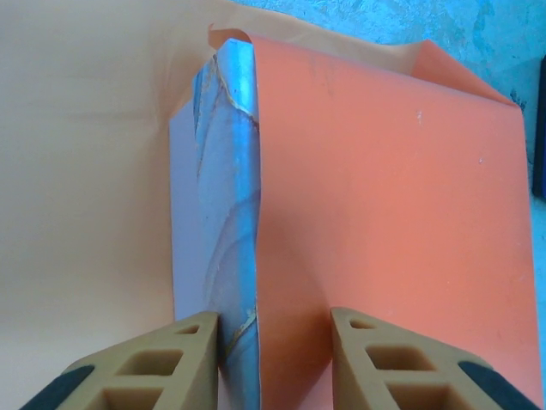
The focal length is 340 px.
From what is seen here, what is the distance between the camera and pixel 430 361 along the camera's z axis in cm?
6.4

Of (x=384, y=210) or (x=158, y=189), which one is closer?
(x=384, y=210)

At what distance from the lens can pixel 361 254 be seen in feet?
0.329

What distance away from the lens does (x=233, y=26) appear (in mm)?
156

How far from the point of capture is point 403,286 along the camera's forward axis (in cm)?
10.9

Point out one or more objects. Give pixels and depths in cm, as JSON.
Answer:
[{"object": "gift box", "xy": [223, 215], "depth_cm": 8.8}]

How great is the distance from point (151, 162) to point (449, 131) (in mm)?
117

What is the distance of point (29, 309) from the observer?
0.365 feet

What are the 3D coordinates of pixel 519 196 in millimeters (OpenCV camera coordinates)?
(110, -4, 149)

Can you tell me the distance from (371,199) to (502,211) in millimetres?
78

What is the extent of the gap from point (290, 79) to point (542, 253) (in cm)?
35.0

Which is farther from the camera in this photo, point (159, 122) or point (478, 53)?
point (478, 53)

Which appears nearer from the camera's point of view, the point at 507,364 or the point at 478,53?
the point at 507,364

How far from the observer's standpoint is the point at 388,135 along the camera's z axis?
10.9cm

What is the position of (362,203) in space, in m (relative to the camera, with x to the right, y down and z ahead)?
(0.027, -0.001, 0.102)

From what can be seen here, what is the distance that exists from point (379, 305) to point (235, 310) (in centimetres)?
4.8

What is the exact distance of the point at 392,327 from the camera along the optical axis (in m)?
0.079

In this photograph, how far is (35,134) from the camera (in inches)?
4.50
